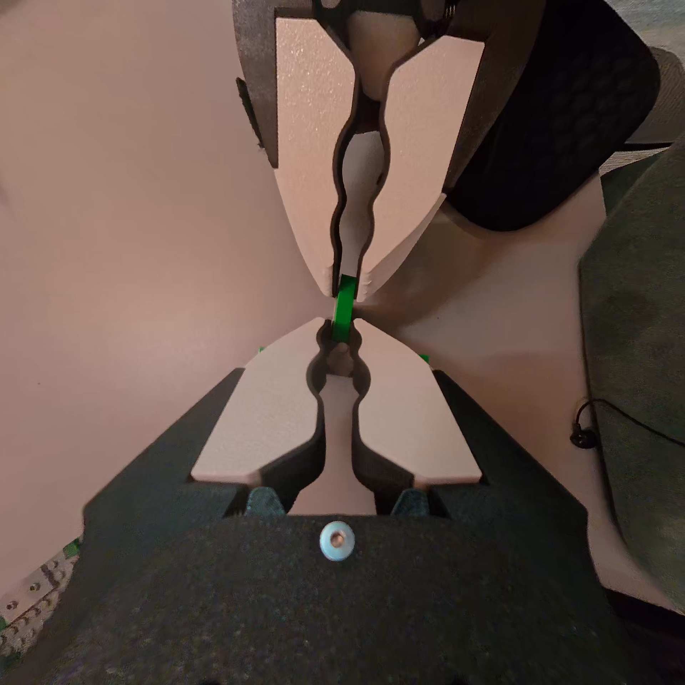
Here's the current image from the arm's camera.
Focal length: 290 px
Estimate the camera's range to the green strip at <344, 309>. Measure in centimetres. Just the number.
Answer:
13.6
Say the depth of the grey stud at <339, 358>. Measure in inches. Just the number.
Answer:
5.4
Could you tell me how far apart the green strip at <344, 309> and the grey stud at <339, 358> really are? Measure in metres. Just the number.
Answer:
0.023
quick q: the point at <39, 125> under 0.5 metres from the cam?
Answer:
Yes
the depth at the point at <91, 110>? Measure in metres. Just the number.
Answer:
0.212
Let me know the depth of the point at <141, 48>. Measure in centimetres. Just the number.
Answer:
21.6
